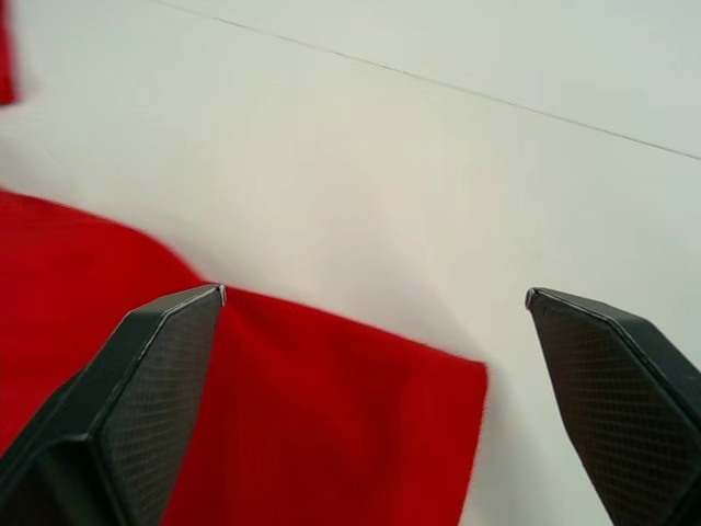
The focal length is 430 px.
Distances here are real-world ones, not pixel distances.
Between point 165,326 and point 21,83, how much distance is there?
0.228 m

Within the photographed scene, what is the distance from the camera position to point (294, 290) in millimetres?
140

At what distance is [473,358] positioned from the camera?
0.123 metres

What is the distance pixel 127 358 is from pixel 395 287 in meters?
0.090

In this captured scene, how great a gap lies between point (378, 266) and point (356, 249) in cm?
1.0

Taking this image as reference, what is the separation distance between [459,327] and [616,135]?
4.28 inches

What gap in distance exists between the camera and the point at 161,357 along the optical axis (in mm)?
67

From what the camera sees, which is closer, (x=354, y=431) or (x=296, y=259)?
(x=354, y=431)

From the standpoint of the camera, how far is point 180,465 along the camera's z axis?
0.238ft

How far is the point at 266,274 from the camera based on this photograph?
14.4 centimetres

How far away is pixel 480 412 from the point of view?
0.374ft

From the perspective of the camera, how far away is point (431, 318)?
13.2 cm

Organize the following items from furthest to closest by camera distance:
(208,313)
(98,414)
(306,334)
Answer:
(306,334) > (208,313) > (98,414)

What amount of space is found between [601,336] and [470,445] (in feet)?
0.173

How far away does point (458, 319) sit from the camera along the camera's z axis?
0.429 ft

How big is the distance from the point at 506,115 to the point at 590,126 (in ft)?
0.110

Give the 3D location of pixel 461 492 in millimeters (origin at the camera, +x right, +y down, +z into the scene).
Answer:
(27, 57, 104)

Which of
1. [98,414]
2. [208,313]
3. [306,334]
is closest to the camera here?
[98,414]

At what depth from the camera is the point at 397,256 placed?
0.477ft

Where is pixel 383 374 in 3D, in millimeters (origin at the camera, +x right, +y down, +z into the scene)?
(9, 32, 122)

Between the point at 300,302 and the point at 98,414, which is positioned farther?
the point at 300,302

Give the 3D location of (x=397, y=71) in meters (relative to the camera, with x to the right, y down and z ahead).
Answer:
(0.021, -0.086, 0.195)

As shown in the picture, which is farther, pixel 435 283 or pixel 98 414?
pixel 435 283
